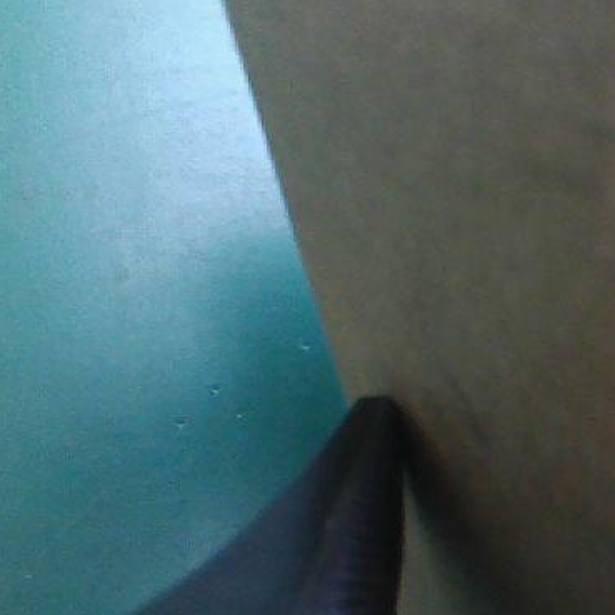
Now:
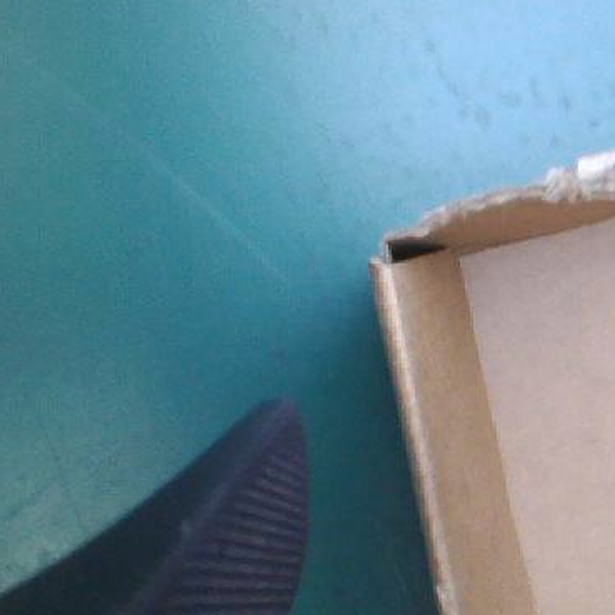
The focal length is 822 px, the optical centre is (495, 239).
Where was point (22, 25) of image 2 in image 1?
out of view
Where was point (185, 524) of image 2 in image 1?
on the gripper
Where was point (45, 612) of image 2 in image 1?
on the gripper
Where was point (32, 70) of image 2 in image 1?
out of view
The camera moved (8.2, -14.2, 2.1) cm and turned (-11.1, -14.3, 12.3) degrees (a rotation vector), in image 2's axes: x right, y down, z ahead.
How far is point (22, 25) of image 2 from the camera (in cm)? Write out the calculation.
In image 1: out of view, so can't triangulate
Depth ≈ 25.0 cm
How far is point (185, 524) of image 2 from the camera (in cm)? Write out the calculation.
In image 1: it moves with the camera, so can't triangulate
Depth ≈ 8.3 cm
